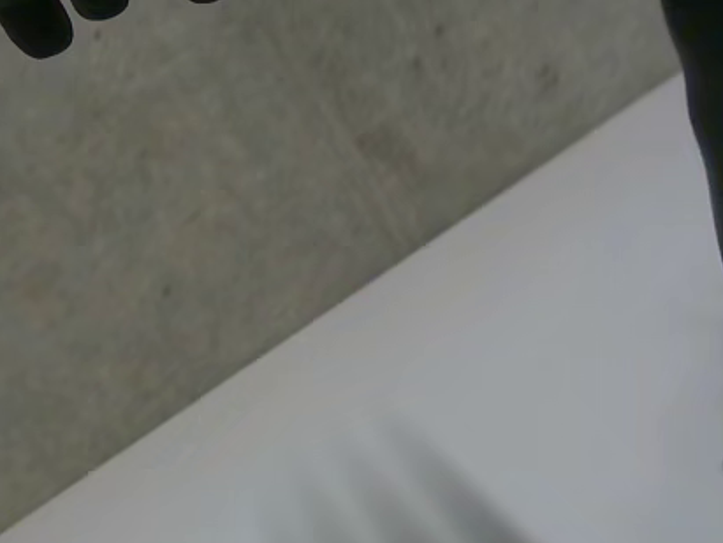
<question>Is the spot at column 125, row 505 in excess of 20 centimetres from the lens? Yes or no?</question>
<answer>yes</answer>
<question>Is the spot at column 150, row 88 in excess of 100 centimetres from the lens? Yes or no?</question>
<answer>no</answer>
<question>Is the spot at column 94, row 57 in excess of 40 centimetres from the lens? Yes or no?</question>
<answer>yes</answer>
<question>Is the spot at column 560, row 260 in excess of 40 centimetres from the lens? Yes or no?</question>
<answer>yes</answer>
<question>Is the spot at column 690, row 327 in excess of 46 centimetres from the lens? Yes or no?</question>
<answer>no</answer>
<question>Is the spot at column 449, row 122 in excess of 100 centimetres from the lens? Yes or no?</question>
<answer>no</answer>
<question>Less than 100 centimetres from the camera: is that where the spot at column 479, row 301 is? Yes or no?</question>
<answer>yes</answer>
